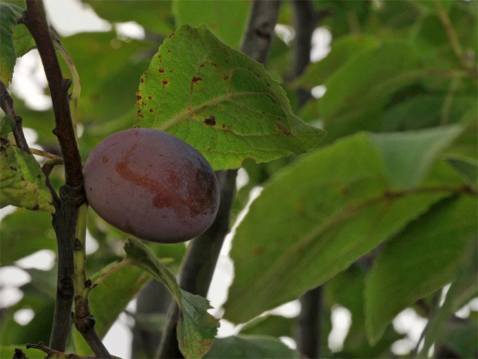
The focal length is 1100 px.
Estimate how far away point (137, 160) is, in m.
0.278
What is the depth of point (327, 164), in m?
0.347
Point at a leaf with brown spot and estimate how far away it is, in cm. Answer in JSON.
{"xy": [223, 100], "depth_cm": 30.2}
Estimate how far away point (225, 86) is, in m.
0.297
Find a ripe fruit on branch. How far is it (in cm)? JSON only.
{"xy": [151, 185], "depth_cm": 27.9}
